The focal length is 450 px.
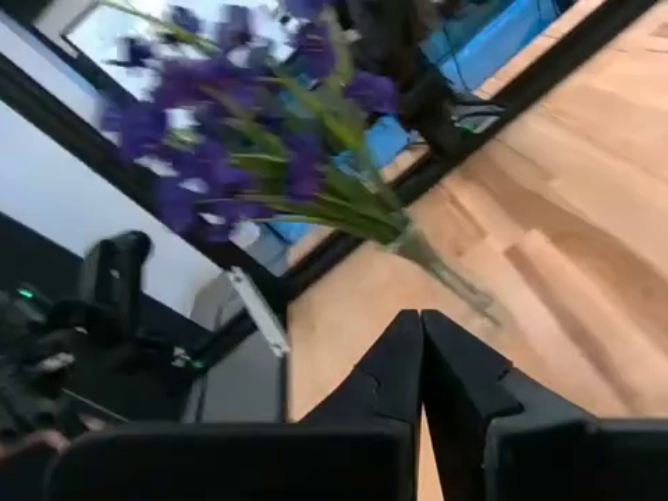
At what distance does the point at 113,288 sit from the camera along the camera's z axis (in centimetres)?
81.0

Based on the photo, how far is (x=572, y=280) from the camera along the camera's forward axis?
0.38 meters

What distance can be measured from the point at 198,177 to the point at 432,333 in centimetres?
20.3

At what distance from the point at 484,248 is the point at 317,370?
0.26 metres

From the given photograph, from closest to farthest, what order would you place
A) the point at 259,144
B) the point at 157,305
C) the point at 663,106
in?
the point at 259,144 < the point at 663,106 < the point at 157,305

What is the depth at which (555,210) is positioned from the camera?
17.74 inches

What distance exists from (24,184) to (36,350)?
2.77 metres

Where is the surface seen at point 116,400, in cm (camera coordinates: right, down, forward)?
(-109.6, 76.1, 241.4)

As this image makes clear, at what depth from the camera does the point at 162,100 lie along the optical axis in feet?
0.78

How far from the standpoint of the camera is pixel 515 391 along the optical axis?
0.209 feet

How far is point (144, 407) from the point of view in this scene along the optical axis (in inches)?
98.46

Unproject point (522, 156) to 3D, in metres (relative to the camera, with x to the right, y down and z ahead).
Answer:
(0.241, -0.120, 0.555)

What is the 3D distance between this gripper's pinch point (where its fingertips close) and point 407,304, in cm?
42.8

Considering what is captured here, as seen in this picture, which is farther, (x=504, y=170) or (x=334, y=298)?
(x=334, y=298)

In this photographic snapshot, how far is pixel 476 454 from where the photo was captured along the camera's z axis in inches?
2.47

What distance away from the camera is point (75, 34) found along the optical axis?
2.56 m

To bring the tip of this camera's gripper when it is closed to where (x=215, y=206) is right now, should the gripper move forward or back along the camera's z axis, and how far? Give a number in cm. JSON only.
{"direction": "forward", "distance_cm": 16.6}

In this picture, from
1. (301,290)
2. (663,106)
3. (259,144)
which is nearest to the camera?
(259,144)

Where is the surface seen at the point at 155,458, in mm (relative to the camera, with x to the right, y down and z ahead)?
(-14, 16, 37)

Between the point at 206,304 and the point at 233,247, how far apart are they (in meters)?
3.17

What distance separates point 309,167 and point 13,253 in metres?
2.73

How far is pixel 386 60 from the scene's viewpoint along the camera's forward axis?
496 millimetres

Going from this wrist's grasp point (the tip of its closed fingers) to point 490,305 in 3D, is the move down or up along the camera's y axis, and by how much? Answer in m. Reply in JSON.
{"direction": "down", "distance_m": 0.035}

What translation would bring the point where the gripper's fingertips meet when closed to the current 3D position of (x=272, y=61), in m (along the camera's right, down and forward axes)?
(-0.056, -0.124, 0.151)

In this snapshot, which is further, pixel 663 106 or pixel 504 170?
pixel 504 170

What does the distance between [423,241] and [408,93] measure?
30.8 cm

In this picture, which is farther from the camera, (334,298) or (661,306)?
(334,298)
